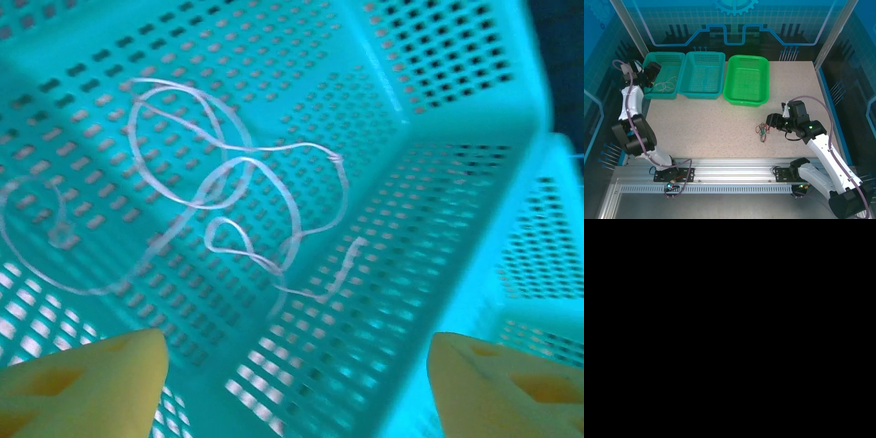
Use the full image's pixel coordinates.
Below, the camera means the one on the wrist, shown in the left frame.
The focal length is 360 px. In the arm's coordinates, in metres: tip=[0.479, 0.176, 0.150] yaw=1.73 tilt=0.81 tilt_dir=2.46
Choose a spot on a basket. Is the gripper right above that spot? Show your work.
Basket: at (438, 110)
Spot straight below the gripper: (152, 285)
Gap right in the picture ≈ 0.226 m
Gap up in the picture ≈ 0.135 m
Picture right, in the arm's axes = (cos(yaw), sin(yaw)) = (cos(1.73), sin(1.73)) = (-0.159, 0.987)
Picture up, in the arm's axes = (-sin(yaw), cos(yaw)) = (-0.987, -0.159)
Move = gap right · picture right + gap up · picture up = 0.226 · (-0.159, 0.987) + 0.135 · (-0.987, -0.159) = (-0.169, 0.202) m
Goal = tip + move = (0.479, 0.176) + (-0.169, 0.202) = (0.310, 0.378) m
Distance to move = √((-0.169)² + 0.202²) = 0.263 m
Lined up (within 0.02 m)? 0.263 ≥ 0.02, so no
